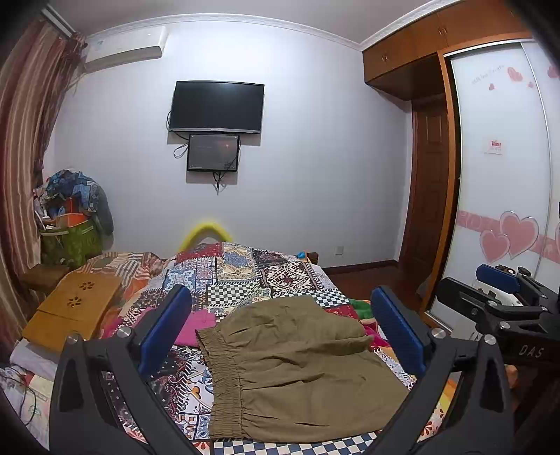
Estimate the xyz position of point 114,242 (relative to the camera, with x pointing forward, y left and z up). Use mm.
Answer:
(1466, 1458, -143)

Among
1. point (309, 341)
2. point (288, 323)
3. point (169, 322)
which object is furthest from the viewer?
point (288, 323)

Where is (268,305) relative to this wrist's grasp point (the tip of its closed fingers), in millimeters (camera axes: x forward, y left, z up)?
(454, 35, -192)

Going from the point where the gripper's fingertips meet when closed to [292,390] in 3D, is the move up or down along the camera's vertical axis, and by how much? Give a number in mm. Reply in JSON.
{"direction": "down", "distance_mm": 242}

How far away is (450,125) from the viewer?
969mm

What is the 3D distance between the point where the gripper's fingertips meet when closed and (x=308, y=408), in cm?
28.0

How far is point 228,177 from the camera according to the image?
1.661 m

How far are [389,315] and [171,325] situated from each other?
4.29 inches

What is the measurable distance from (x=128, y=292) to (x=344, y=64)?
255.9 cm

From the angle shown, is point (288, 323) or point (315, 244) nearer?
point (288, 323)

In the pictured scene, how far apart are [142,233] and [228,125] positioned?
3.709 feet

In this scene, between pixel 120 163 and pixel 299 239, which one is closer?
pixel 120 163

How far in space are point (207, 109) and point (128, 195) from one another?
948mm

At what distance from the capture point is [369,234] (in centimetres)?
220.8

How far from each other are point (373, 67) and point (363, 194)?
1.379 m

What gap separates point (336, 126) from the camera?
1812 mm

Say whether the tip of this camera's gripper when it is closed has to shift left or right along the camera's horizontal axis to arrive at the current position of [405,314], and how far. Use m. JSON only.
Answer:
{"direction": "right", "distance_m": 0.059}

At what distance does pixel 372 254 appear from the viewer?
2.296 meters

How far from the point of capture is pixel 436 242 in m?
1.758

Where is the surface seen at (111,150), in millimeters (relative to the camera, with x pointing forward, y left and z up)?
(1300, 1408, 625)

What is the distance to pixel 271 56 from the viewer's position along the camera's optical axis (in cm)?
148.4

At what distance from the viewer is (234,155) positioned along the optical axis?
5.126 feet

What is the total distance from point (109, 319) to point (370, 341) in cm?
85.0

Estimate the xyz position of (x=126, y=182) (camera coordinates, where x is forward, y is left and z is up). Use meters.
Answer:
(1.409, 1.261, 0.354)

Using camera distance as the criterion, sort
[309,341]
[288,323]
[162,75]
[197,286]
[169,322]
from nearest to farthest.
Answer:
[169,322] → [309,341] → [288,323] → [197,286] → [162,75]

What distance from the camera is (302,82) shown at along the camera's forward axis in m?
1.624

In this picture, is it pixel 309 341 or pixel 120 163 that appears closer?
pixel 309 341
